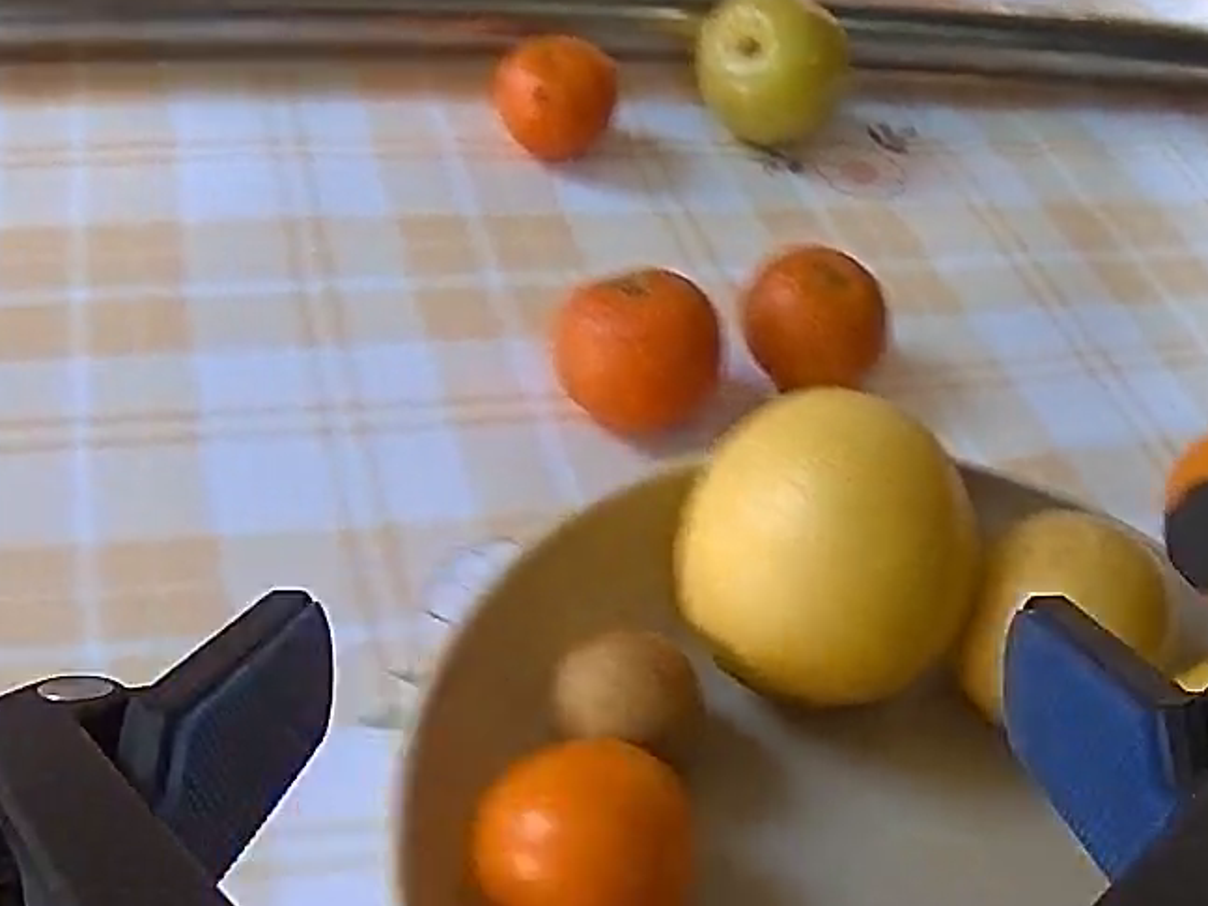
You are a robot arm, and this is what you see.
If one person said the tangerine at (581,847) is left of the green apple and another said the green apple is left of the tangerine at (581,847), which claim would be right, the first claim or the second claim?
The first claim
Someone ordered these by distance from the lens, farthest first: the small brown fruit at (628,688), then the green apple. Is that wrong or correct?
Wrong
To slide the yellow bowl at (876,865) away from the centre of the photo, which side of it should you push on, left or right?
Left
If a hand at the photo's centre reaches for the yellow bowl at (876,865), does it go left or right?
Right
